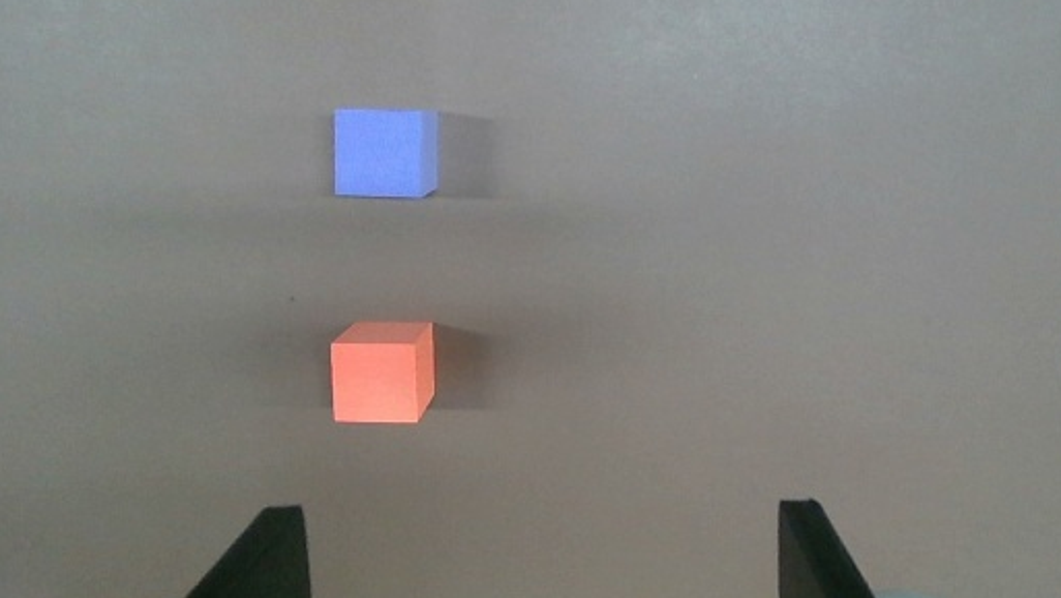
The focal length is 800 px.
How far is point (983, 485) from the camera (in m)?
0.651
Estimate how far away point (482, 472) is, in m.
0.660
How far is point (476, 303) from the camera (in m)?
0.635
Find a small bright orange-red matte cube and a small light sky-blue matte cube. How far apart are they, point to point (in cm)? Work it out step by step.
Small bright orange-red matte cube: pixel (381, 361), depth: about 58.1 cm
Small light sky-blue matte cube: pixel (387, 150), depth: about 55.4 cm
Gap in the image plane: about 15.1 cm
Depth gap = 58.1 - 55.4 = 2.7 cm
Total distance = sqrt(gap in the image plane^2 + depth gap^2) = sqrt(15.1^2 + 2.7^2) = 15.3 cm
